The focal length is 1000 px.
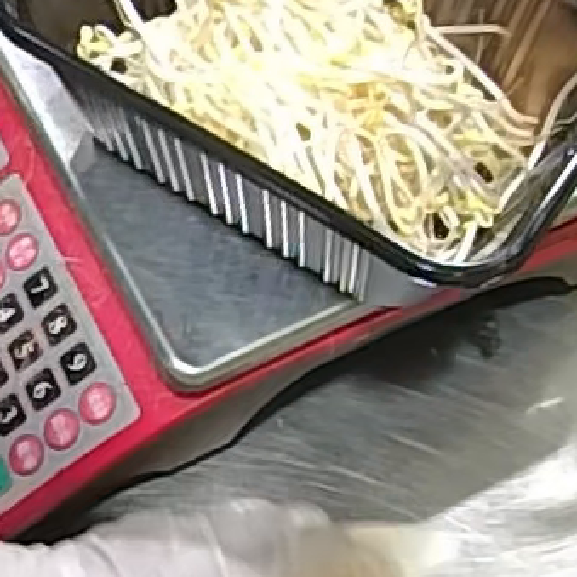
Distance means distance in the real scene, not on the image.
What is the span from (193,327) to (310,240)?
0.05m

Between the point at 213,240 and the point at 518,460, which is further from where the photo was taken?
the point at 518,460

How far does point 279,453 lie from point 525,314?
133 millimetres

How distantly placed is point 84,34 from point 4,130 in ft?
0.30

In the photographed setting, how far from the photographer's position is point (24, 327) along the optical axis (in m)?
0.38

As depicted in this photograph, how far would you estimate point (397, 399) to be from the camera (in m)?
0.44

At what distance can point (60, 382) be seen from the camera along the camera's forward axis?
0.36 m

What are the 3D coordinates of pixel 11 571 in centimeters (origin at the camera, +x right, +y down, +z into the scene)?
(-8.4, 8.6, 29.4)

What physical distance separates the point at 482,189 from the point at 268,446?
14.4cm

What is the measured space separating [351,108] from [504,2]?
0.06m

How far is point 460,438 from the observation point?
0.43 meters

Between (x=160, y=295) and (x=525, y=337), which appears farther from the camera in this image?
(x=525, y=337)

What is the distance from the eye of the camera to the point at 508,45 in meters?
0.35

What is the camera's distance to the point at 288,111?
32.2 centimetres

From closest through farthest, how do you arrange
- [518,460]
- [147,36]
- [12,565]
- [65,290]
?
1. [12,565]
2. [147,36]
3. [65,290]
4. [518,460]

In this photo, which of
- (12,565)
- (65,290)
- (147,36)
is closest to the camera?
(12,565)

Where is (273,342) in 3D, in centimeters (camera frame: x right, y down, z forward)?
(-0.5, 1.8, 33.4)

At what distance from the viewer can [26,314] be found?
0.38 metres

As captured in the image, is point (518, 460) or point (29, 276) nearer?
point (29, 276)

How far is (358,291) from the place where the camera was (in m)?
0.34

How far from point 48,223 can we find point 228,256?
8.4 centimetres

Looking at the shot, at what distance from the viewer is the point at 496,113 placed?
1.159ft

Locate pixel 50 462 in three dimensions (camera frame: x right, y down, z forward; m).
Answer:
(-0.086, 0.063, 0.354)
